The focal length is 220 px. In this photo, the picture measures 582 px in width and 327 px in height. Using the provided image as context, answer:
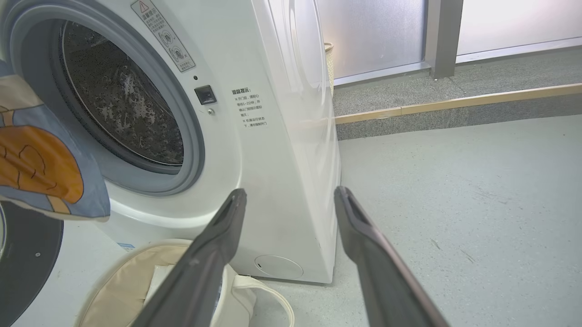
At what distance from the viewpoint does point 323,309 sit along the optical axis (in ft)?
1.550

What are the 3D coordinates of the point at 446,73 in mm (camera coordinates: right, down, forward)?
(669, -381, 937)

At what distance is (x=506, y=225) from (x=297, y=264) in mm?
509

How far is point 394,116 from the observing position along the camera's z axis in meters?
0.876

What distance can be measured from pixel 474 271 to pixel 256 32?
0.602 meters

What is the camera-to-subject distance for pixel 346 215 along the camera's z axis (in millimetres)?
88

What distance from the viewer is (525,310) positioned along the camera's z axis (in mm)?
378

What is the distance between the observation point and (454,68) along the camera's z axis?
3.035 ft

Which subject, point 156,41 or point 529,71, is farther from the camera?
point 529,71

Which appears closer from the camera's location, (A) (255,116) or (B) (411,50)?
(A) (255,116)

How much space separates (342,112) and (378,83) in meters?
0.294

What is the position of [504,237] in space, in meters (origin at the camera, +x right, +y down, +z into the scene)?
(0.494, 0.172, 0.495)

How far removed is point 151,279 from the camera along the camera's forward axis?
50.9 cm

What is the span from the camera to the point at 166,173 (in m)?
0.466

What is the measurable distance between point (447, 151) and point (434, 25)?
1.717 feet

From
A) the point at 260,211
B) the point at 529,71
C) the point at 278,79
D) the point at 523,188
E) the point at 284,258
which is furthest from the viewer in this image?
the point at 529,71

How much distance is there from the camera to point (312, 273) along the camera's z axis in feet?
1.532

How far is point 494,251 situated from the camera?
1.567 ft

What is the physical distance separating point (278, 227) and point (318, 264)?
0.124 m

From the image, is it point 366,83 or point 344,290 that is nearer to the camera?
point 344,290

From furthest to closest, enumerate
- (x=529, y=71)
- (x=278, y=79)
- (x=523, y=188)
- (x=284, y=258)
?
(x=529, y=71)
(x=523, y=188)
(x=284, y=258)
(x=278, y=79)

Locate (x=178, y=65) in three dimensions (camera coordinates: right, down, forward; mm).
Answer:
(-130, -114, 260)

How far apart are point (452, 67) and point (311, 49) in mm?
845
